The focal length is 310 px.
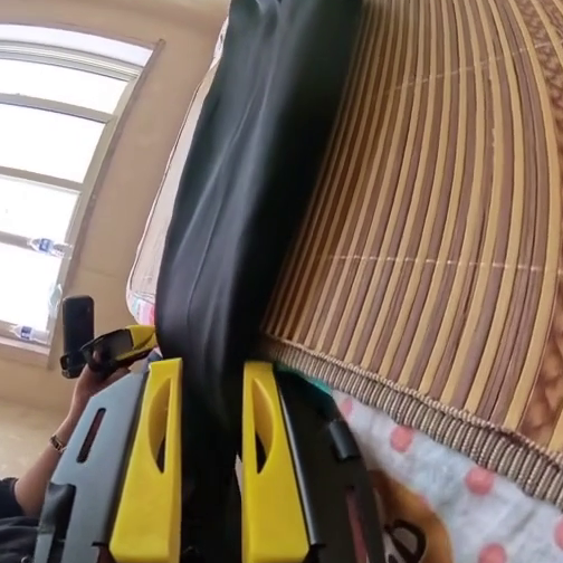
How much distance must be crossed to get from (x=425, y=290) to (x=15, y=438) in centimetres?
170.4

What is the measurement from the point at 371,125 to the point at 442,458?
16.6cm

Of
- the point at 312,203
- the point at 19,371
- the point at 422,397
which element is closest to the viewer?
the point at 422,397

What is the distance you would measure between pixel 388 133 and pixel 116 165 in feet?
5.854

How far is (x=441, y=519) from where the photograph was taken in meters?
0.073

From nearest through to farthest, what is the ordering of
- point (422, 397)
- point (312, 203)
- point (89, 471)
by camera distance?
point (89, 471) → point (422, 397) → point (312, 203)

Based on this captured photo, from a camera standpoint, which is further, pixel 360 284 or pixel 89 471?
pixel 360 284

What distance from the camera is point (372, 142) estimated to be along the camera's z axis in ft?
0.545

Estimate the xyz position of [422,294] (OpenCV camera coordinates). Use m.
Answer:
(0.052, 0.002, 0.112)

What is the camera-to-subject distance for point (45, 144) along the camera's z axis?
151.9 cm

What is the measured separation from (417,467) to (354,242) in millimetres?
99

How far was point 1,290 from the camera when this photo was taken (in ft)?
4.488

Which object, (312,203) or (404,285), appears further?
(312,203)

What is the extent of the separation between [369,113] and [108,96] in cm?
220.1

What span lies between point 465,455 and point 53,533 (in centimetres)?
11.1

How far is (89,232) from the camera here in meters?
1.512

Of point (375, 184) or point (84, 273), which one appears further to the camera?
point (84, 273)

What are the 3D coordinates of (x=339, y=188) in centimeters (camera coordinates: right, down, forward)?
(3.3, -5.2, 17.6)

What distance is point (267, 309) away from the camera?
184 mm

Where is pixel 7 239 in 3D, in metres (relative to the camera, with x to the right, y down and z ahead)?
(-1.549, -0.366, 1.390)

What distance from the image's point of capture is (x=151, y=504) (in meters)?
0.052

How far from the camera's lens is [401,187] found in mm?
140

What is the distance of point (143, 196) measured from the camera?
5.265ft
